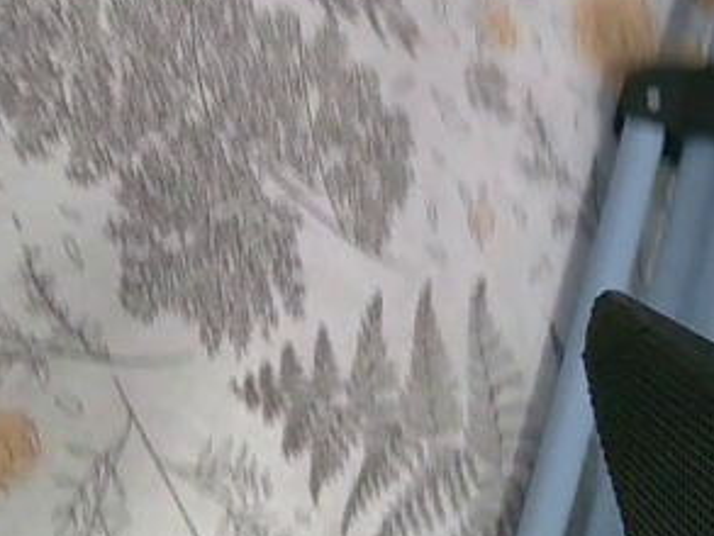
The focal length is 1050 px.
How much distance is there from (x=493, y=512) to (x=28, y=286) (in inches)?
5.98

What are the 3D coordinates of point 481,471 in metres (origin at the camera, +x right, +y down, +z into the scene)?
(0.036, 0.060, 0.320)

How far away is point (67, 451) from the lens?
26.2 cm

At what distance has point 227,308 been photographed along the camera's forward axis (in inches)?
11.31

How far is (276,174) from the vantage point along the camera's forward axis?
0.299m

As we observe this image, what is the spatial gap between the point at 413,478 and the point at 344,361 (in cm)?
3.9

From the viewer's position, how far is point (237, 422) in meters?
0.284

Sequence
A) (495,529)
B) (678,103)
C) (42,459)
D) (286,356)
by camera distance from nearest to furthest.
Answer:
(42,459)
(286,356)
(495,529)
(678,103)

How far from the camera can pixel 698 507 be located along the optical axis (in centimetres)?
11.3

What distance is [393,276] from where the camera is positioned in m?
0.314

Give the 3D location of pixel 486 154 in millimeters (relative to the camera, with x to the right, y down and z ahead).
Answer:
(41, -37, 336)

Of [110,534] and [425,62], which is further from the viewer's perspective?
[425,62]

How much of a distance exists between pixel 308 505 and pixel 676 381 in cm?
18.8

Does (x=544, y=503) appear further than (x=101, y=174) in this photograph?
Yes

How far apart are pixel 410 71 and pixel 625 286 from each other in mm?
96

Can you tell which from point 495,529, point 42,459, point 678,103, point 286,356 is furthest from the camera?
point 678,103

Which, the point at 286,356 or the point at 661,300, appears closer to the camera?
the point at 286,356

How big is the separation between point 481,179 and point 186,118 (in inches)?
3.89

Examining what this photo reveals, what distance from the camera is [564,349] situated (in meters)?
0.333

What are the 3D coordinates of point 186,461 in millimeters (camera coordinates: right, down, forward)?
(-45, 50, 277)

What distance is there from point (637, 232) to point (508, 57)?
0.070m

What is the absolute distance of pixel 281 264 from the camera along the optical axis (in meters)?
0.297

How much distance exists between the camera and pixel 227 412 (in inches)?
11.17
